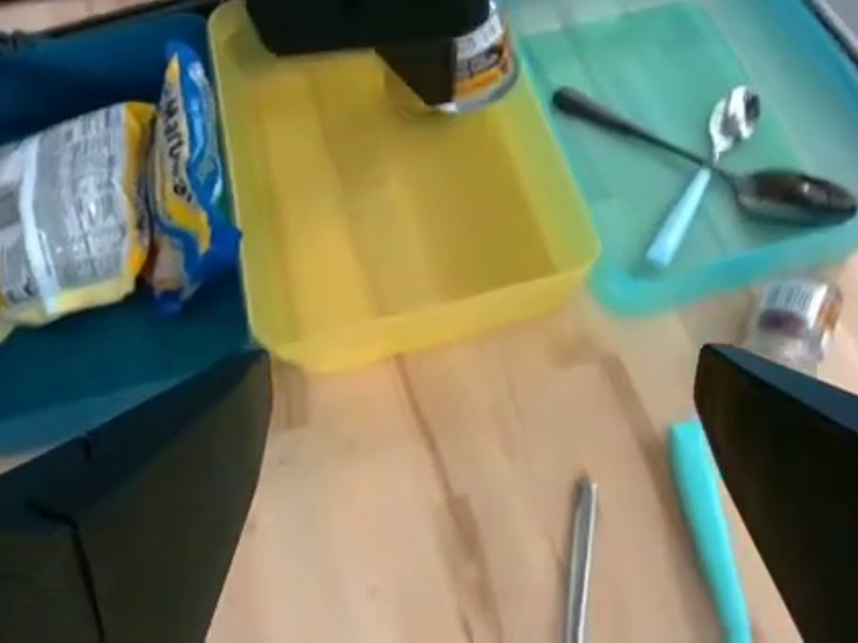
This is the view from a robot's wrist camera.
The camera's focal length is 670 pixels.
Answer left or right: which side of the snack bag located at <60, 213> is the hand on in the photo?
right
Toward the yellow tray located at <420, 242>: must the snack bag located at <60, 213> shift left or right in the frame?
right
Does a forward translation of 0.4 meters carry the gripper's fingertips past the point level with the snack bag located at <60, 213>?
yes
